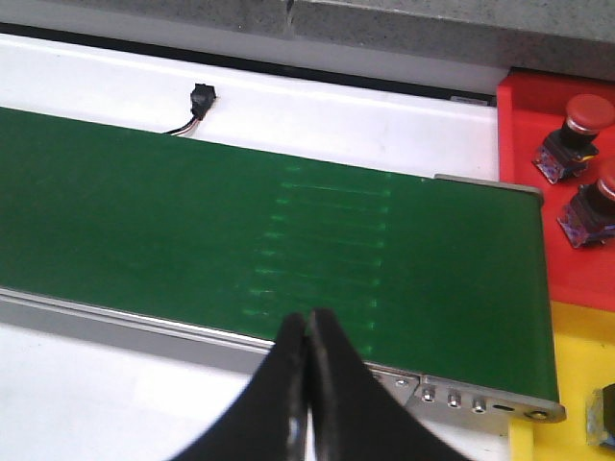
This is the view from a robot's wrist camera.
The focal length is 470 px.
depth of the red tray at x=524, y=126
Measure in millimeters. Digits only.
481
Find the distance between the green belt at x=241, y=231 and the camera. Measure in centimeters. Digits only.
33
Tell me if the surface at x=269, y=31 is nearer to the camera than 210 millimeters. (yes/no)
No.
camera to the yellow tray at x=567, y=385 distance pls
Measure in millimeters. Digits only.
332
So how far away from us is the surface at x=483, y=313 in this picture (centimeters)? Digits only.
29
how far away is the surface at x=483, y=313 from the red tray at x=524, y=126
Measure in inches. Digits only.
10
